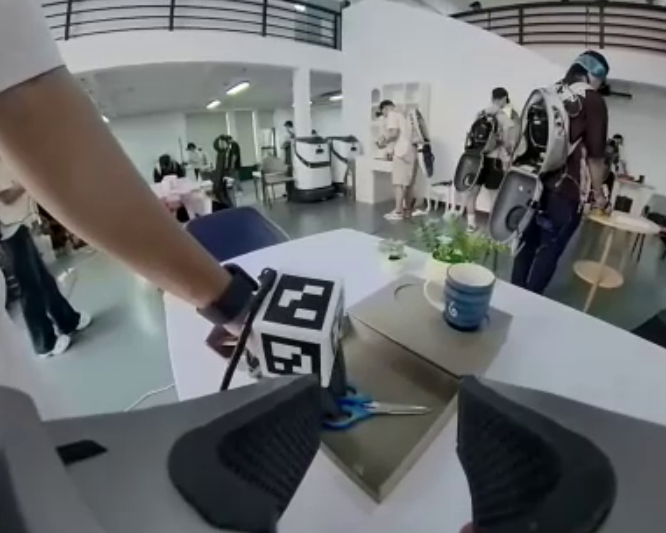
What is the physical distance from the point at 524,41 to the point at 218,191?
5279mm

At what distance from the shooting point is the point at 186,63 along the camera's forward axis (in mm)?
3270

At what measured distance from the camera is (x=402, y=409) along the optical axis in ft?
1.05

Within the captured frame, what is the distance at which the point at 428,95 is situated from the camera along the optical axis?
10.516ft

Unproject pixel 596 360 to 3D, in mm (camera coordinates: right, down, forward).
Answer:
(448, 178, 312)

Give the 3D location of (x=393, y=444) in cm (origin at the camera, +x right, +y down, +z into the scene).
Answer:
(6.5, 21.6, 28.4)

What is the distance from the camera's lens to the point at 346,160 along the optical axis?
4.40 m

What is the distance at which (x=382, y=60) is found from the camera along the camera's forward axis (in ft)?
11.72

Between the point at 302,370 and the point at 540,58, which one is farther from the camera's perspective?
the point at 540,58

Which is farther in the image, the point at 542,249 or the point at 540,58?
the point at 540,58

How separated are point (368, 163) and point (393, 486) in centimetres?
415.2

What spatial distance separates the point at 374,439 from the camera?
295 mm

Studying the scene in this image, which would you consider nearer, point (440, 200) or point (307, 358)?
point (307, 358)

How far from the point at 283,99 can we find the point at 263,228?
6145 millimetres

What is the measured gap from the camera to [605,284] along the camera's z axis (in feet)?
3.86

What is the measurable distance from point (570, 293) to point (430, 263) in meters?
1.91

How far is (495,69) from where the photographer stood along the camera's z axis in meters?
2.35

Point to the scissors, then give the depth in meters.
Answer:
(374, 407), 0.328 meters

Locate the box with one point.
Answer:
(389, 460)
